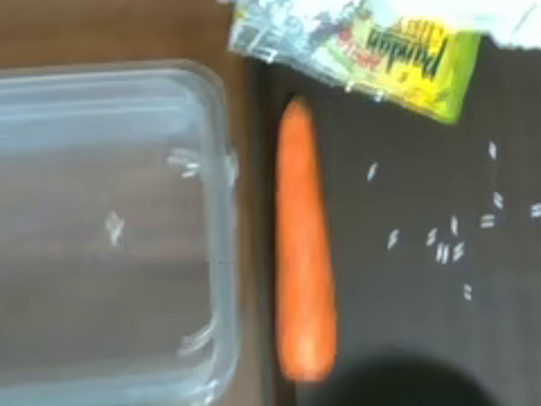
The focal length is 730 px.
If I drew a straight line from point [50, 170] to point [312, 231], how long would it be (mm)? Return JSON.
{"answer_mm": 143}

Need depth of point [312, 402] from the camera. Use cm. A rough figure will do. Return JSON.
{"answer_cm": 37}

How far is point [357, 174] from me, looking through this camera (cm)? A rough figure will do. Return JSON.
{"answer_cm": 38}

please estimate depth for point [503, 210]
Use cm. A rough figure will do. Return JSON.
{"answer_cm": 37}

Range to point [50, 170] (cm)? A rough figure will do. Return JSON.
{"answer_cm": 39}

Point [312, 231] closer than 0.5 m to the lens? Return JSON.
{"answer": true}

